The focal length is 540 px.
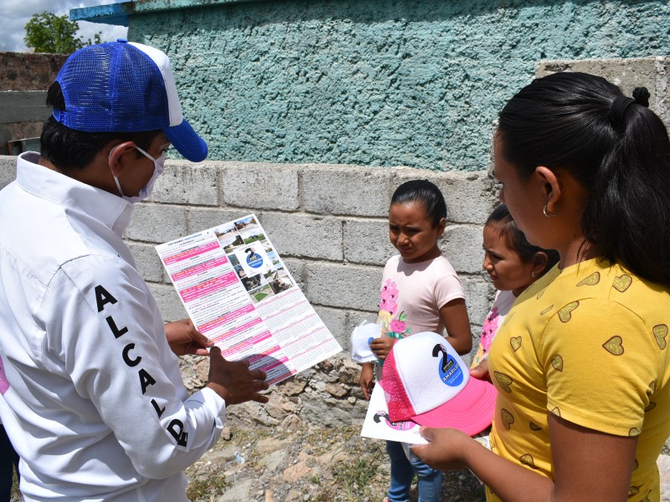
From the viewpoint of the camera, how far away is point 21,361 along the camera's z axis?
1.31 meters

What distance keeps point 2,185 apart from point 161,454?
422 cm

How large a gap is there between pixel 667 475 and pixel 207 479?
99.0 inches

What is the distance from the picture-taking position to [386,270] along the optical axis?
2.77 metres

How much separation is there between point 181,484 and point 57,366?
0.58 metres

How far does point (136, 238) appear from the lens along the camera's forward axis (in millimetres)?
4105

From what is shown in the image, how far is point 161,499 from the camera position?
1496 mm

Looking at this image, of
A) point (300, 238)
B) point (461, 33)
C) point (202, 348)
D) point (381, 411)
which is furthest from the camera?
point (300, 238)

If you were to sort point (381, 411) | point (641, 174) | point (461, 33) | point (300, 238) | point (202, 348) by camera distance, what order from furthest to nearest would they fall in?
point (300, 238) > point (461, 33) > point (202, 348) > point (381, 411) > point (641, 174)

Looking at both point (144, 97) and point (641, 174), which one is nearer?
point (641, 174)

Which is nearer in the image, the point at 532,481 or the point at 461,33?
the point at 532,481

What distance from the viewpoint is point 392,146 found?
334cm

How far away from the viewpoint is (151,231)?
403 centimetres

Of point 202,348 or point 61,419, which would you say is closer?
point 61,419

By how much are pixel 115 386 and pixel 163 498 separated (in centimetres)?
45

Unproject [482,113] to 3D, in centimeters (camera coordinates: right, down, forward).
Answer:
(84, -78, 308)

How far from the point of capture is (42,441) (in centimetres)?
139

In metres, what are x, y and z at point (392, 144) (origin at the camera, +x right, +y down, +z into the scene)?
(0.35, -0.65, 3.34)

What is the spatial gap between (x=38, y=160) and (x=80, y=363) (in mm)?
649

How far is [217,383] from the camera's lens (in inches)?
66.7

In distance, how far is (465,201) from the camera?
3.06 m

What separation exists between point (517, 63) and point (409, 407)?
2.14 metres

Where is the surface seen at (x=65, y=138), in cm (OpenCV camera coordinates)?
(-68, -28, 137)
